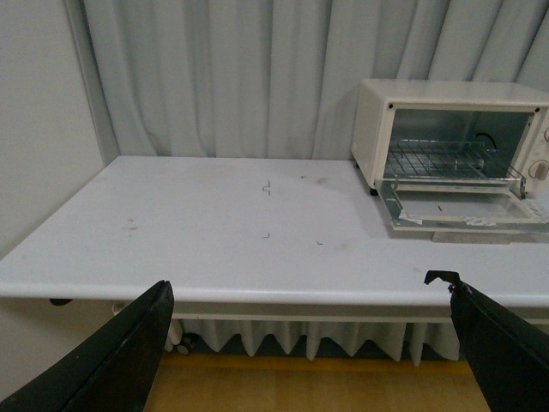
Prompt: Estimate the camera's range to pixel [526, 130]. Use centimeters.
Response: 60.4 centimeters

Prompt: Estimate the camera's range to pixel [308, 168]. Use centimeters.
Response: 82.5 centimeters

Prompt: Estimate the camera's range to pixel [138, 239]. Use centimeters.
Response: 55.1 centimeters

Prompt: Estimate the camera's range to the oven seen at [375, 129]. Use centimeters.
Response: 62.7 centimeters

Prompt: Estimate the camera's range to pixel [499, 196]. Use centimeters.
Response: 64.1 centimeters

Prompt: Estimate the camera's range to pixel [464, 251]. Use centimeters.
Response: 54.1 centimeters

